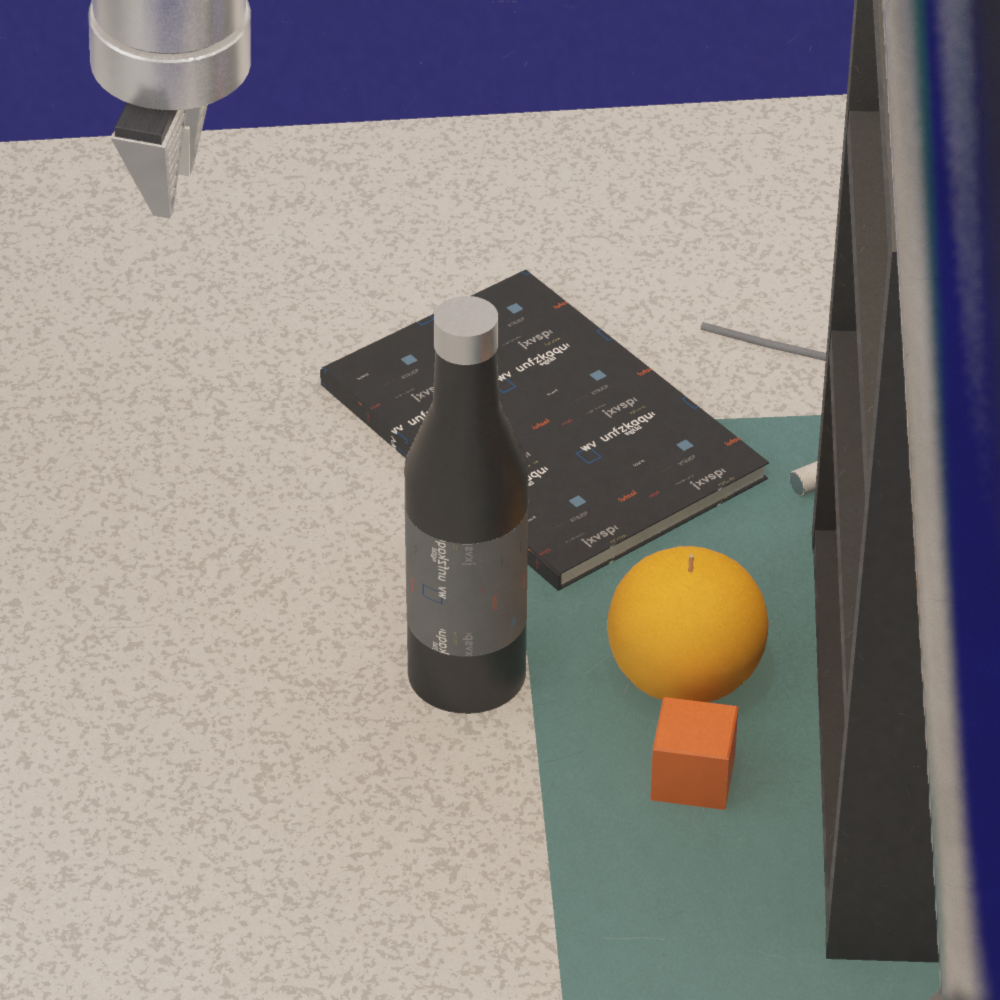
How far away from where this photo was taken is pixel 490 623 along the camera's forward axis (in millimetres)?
1829

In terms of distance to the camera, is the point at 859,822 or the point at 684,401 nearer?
the point at 859,822

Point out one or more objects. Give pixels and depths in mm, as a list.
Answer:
- block (694, 753): 1796 mm
- bottle (466, 525): 1783 mm

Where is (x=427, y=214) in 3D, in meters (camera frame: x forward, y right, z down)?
(2.174, -0.042, -0.166)

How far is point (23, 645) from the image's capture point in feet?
6.244

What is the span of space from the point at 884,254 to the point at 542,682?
1.056ft

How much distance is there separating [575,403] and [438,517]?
0.857 feet

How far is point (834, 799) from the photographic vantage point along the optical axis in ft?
5.910

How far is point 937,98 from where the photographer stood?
1280mm

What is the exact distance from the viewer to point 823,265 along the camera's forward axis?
2140 mm

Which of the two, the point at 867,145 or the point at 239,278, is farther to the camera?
the point at 239,278

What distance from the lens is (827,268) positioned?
213.8 cm

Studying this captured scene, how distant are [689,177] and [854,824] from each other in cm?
61.8

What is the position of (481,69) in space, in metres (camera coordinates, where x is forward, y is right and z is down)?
(3.694, -0.018, -0.426)

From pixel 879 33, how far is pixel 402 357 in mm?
535

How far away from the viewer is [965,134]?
128.7cm

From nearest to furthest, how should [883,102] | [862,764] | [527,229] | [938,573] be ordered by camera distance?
[938,573] → [883,102] → [862,764] → [527,229]

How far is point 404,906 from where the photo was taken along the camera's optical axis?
69.74 inches
